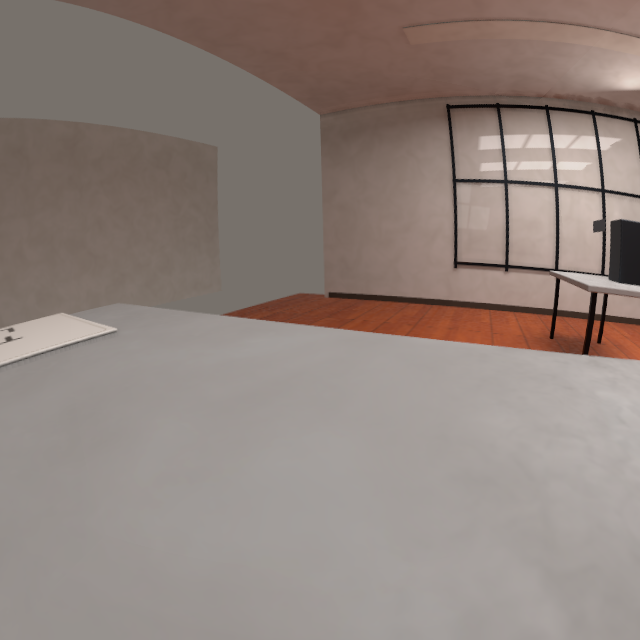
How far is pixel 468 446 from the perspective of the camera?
209 millimetres

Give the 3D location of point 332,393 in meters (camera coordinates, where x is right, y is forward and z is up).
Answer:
(0.013, 0.313, -0.074)

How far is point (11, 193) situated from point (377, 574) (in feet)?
18.26

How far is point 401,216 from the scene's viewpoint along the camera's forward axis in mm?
4733

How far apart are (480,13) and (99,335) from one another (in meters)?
3.85

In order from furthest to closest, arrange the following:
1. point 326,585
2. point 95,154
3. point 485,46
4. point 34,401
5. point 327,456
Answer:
point 95,154 > point 485,46 > point 34,401 > point 327,456 > point 326,585

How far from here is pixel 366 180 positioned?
15.946 ft

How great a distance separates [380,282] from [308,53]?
363.3 centimetres

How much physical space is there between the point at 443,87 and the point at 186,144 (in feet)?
16.47

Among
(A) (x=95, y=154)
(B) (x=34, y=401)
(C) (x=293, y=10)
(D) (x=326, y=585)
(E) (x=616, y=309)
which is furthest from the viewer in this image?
(A) (x=95, y=154)

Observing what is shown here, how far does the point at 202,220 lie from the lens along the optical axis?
6296 millimetres

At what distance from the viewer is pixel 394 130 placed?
4419 mm

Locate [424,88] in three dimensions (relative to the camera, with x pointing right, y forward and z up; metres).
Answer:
(1.563, 3.691, 3.462)

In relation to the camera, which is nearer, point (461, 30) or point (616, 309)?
point (461, 30)

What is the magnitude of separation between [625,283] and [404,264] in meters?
3.39

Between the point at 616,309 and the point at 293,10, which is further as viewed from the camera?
the point at 616,309

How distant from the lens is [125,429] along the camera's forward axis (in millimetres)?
234

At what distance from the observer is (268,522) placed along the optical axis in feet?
0.50

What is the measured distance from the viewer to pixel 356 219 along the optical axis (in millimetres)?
5106

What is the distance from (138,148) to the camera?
459.2 cm

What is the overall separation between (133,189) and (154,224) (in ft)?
2.66

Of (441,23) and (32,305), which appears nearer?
(441,23)

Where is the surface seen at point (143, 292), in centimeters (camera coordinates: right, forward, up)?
(-326.4, 524.1, 50.9)
